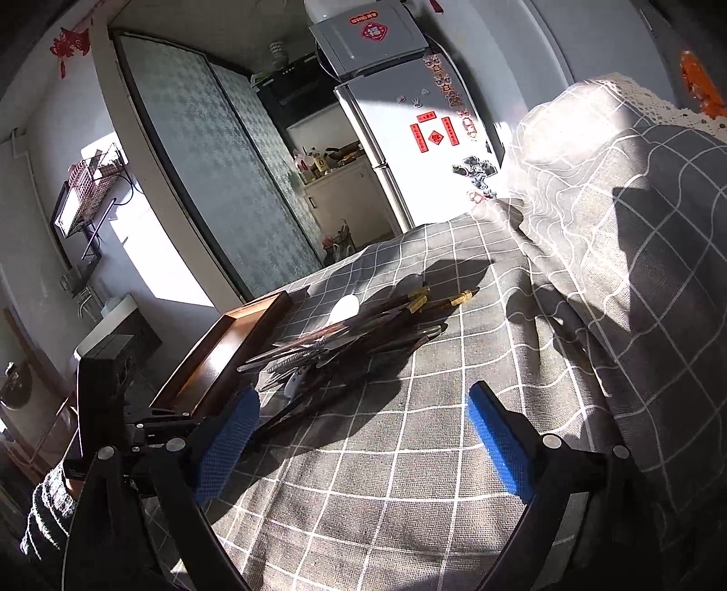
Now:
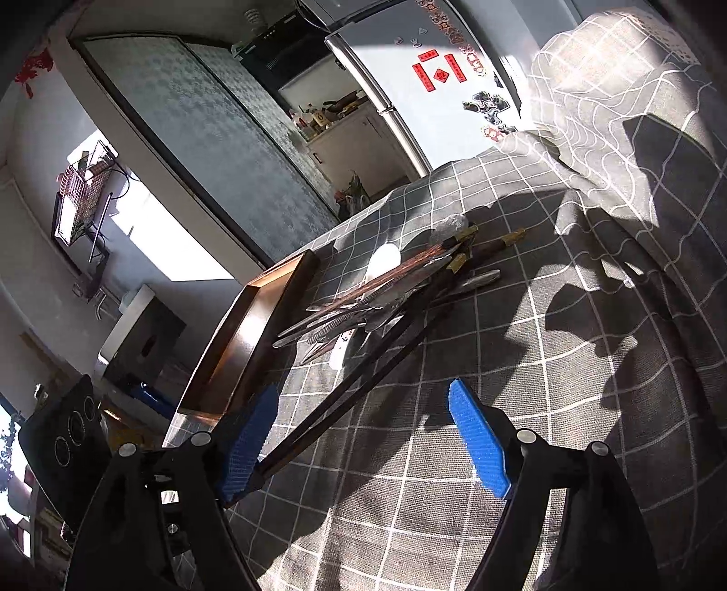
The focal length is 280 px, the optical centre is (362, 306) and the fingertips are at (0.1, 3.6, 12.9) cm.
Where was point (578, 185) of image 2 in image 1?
[527, 252]
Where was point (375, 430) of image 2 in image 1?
[311, 450]
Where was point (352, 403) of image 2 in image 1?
[297, 426]
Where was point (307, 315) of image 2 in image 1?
[272, 348]
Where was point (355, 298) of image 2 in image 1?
[315, 339]
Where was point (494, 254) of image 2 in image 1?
[440, 312]
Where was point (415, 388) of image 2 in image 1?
[349, 419]
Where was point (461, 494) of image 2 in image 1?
[375, 510]
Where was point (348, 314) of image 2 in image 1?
[306, 352]
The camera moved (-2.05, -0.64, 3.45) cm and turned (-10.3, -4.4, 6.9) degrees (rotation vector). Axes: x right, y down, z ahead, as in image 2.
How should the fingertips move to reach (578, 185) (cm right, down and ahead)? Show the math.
Same point in image 1: (527, 252)
Lens distortion: too large to triangulate
Estimated depth ≈ 18.7 cm
Right of the camera ≈ 20.4 cm
Down from the camera ≈ -11.5 cm
Offset = (right, down, depth) − fingertips = (20.4, -11.5, 18.7) − (0.1, 3.6, 12.9) = (20.3, -15.1, 5.8) cm
Between the fingers? no
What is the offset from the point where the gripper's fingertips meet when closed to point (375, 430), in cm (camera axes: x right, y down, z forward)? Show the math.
Same point in image 1: (311, 450)
Lens distortion: too large to triangulate
Estimated depth ≈ 17.5 cm
Right of the camera ≈ 0.9 cm
Down from the camera ≈ 8.3 cm
Offset = (right, down, depth) − fingertips = (0.9, 8.3, 17.5) − (0.1, 3.6, 12.9) = (0.8, 4.7, 4.6) cm
Between the fingers? no
